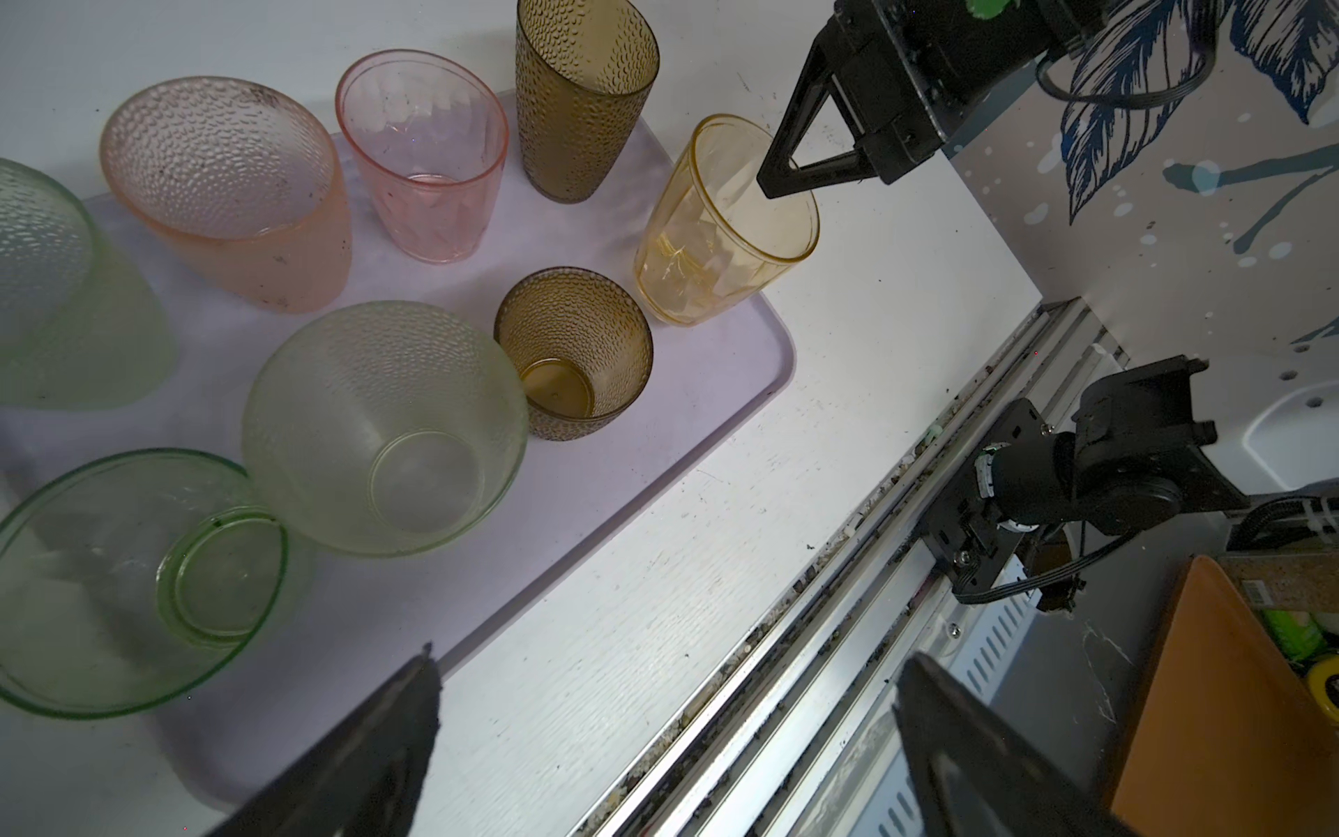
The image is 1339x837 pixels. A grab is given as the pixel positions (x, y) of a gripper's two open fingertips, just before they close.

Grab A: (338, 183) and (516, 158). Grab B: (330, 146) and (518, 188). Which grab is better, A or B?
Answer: B

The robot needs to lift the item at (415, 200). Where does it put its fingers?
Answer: [[334, 129], [520, 190]]

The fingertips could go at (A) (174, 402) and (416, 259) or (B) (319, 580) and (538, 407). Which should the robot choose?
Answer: B

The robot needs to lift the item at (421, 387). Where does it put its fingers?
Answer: [[297, 558], [530, 400]]

